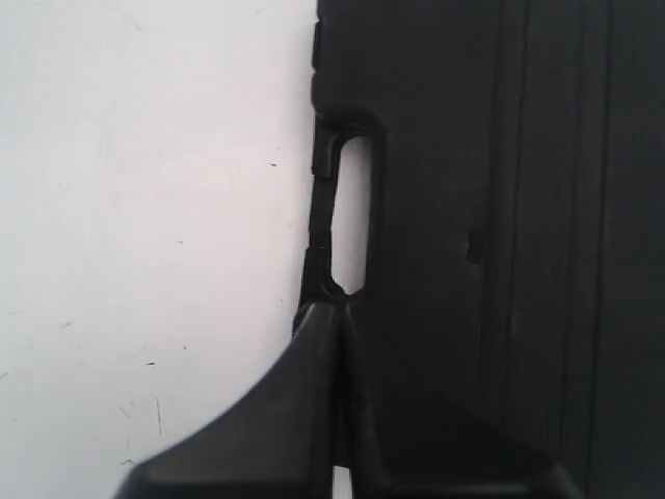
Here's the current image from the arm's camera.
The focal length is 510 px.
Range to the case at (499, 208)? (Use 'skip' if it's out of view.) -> 25.6 centimeters
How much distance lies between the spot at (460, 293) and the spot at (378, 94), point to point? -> 11.3 centimeters
